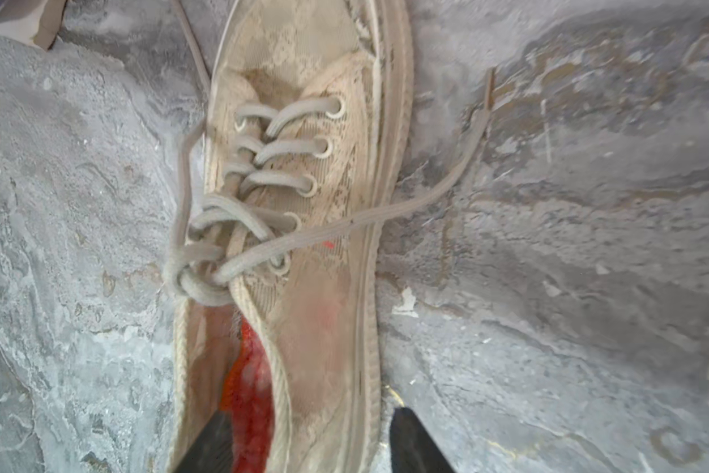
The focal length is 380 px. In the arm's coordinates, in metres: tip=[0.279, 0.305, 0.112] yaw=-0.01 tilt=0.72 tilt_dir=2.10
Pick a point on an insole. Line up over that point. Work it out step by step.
Insole: at (251, 411)
Going straight down, the gripper lands at: (398, 357)
Error right in the picture ≈ -0.041 m
Error up in the picture ≈ -0.011 m
Picture right, in the arm's axes = (cos(yaw), sin(yaw)) = (cos(-0.01), sin(-0.01)) = (1.000, -0.010)
Picture up, in the arm's axes = (-sin(yaw), cos(yaw)) = (0.010, 1.000)
Move = error right × picture right + error up × picture up = -0.041 × (1.000, -0.010) + (-0.011) × (0.010, 1.000) = (-0.041, -0.011) m
New position = tip + move = (0.279, 0.305) + (-0.041, -0.011) = (0.238, 0.294) m
Length of the move = √((-0.041)² + (-0.011)²) = 0.042 m
Lined up before moving (within 0.02 m)? 0.042 ≥ 0.02, so no
